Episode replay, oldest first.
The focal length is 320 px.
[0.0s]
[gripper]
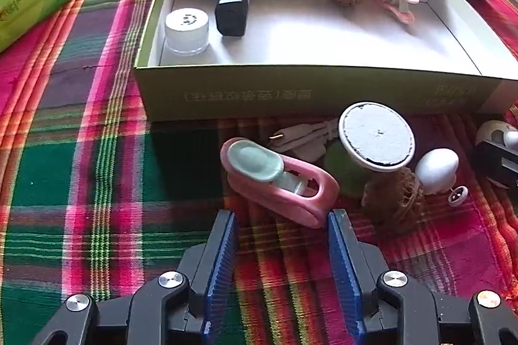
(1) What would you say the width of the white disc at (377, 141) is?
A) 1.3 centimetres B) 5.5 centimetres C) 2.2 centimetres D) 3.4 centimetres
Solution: D) 3.4 centimetres
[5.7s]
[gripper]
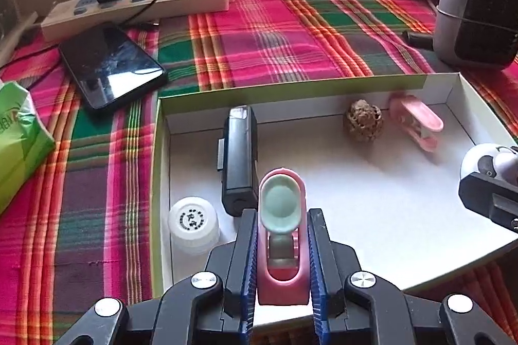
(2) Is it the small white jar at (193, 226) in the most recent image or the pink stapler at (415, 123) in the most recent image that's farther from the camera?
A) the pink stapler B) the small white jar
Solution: A) the pink stapler
